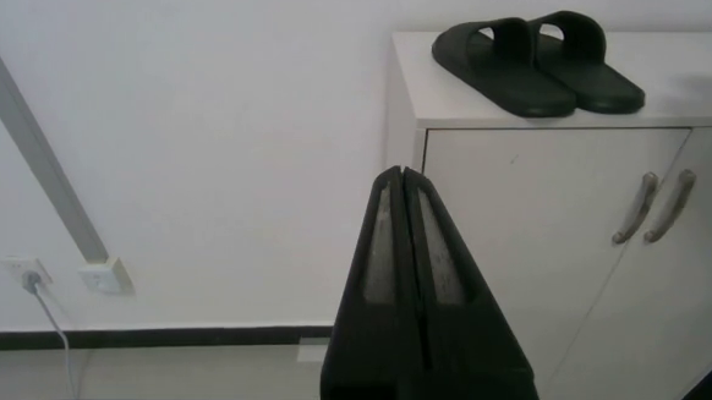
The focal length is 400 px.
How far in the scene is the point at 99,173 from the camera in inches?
23.00

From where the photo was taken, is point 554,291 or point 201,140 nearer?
point 554,291

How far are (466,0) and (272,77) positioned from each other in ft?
0.842

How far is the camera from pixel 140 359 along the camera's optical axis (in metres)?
0.813

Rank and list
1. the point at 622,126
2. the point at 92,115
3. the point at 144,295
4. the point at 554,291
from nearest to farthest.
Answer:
the point at 622,126 → the point at 554,291 → the point at 92,115 → the point at 144,295

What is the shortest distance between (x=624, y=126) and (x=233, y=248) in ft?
1.910

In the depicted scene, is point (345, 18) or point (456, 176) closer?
point (456, 176)

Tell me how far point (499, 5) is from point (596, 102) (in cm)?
24.2

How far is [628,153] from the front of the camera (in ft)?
1.029

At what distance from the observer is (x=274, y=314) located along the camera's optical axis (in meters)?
0.792

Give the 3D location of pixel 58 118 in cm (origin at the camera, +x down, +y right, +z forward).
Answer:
(-10.9, -39.5, 53.3)

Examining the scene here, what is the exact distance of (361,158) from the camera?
1.911 feet

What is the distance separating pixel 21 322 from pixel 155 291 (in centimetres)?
28.7

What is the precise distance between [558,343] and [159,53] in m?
0.604

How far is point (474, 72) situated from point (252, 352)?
2.371 ft

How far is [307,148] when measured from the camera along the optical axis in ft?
1.875

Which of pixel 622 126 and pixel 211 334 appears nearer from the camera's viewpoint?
pixel 622 126

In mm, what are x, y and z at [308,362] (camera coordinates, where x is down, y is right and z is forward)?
(330, -97, 811)

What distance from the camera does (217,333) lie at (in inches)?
31.75

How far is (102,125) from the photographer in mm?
541

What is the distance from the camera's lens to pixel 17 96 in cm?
50.9

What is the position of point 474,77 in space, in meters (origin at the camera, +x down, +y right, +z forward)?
(-0.101, 0.097, 0.326)

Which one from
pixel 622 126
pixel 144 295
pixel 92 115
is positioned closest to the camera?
pixel 622 126
